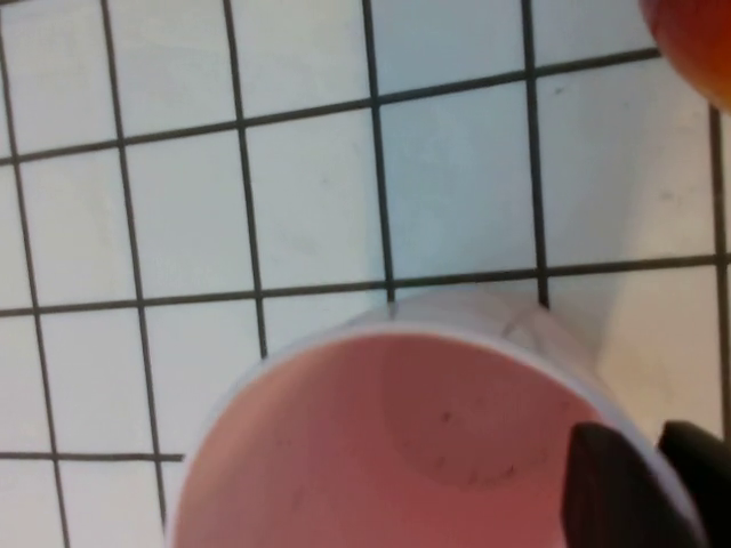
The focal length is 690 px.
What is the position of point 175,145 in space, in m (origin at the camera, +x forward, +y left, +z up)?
(0.194, 0.051, 0.038)

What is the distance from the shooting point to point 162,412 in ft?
0.678

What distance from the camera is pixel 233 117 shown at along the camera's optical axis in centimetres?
18.7

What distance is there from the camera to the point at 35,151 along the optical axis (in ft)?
0.690

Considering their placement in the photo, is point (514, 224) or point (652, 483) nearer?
point (652, 483)

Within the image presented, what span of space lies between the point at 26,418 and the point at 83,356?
1.29 inches

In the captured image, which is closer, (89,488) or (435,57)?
(435,57)

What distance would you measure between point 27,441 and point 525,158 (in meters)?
0.179

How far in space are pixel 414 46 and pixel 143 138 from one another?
3.21 inches

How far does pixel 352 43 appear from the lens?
17.3cm

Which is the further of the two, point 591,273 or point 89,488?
point 89,488

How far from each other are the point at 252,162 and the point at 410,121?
45 mm

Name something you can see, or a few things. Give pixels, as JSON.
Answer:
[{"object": "cup", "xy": [388, 457]}]

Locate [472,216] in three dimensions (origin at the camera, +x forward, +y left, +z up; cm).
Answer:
(16.9, -2.8, 1.6)

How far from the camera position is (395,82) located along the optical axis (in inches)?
6.72

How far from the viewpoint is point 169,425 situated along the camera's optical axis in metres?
0.206

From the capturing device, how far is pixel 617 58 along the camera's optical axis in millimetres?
154

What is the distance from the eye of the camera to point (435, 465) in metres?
0.181
